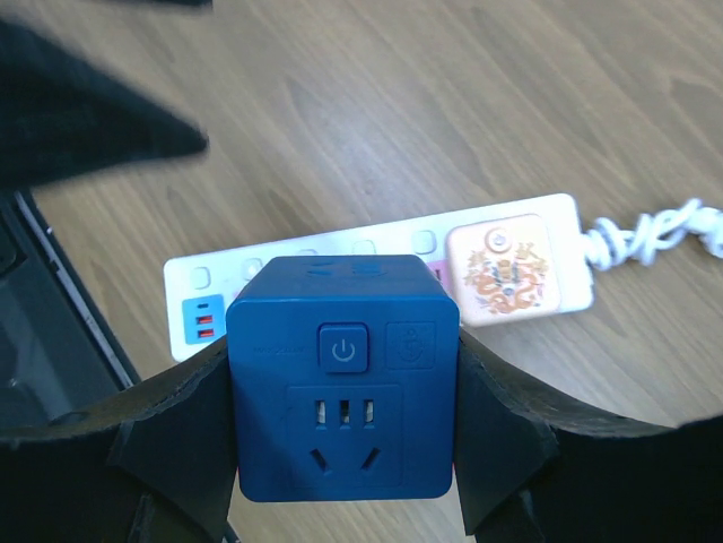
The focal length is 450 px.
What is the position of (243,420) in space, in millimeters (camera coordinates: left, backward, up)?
(31, -114, -37)

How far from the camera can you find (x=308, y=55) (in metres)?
0.366

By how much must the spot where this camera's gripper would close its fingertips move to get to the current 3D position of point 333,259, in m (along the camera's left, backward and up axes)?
(0.006, -0.012, 0.025)

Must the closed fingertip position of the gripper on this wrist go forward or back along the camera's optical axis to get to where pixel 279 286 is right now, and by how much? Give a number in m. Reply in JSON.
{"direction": "back", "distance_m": 0.028}

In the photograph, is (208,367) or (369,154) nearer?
(208,367)

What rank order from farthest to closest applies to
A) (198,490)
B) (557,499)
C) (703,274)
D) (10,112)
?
1. (703,274)
2. (10,112)
3. (198,490)
4. (557,499)

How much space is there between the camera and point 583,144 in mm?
324

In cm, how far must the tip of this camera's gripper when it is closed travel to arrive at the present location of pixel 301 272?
2.6

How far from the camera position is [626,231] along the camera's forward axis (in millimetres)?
294

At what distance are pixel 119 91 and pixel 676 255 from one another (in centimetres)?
34.1

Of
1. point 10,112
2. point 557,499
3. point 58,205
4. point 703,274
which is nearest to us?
point 557,499

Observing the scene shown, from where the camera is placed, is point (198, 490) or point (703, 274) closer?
point (198, 490)

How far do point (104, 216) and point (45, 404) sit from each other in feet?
0.549

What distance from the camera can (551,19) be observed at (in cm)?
33.5

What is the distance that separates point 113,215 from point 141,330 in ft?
0.341

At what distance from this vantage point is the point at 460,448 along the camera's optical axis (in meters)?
0.117

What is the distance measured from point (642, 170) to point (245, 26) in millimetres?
336

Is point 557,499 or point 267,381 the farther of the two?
point 267,381

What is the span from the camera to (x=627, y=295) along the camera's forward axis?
0.310 metres

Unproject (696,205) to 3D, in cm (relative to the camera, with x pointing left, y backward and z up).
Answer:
(-21.5, -28.5, 4.5)

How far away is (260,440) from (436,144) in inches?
11.06

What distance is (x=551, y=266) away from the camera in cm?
23.6

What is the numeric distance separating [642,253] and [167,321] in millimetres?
354

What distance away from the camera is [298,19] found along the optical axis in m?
0.371

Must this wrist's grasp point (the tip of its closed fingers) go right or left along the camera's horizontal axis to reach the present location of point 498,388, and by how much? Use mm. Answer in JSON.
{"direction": "right", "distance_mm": 32}

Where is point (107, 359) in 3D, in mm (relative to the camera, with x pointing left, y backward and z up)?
(216, -373, -71)

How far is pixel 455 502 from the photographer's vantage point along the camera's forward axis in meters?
0.317
